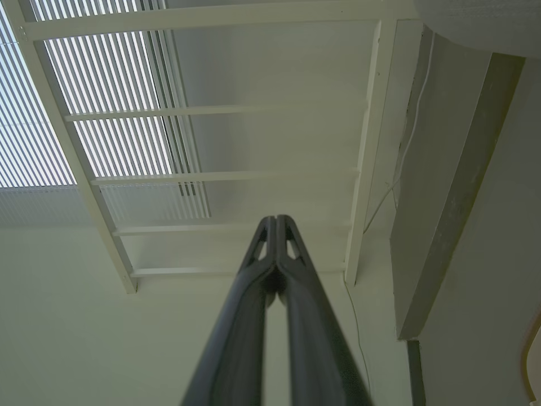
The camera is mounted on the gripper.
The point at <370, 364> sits 965 mm from the camera.
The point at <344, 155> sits 1016 mm from the camera.
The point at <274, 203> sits 1099 mm from the camera.
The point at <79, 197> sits 1144 mm from the camera.
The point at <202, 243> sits 1073 mm from the camera.
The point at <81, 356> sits 994 mm from the camera.
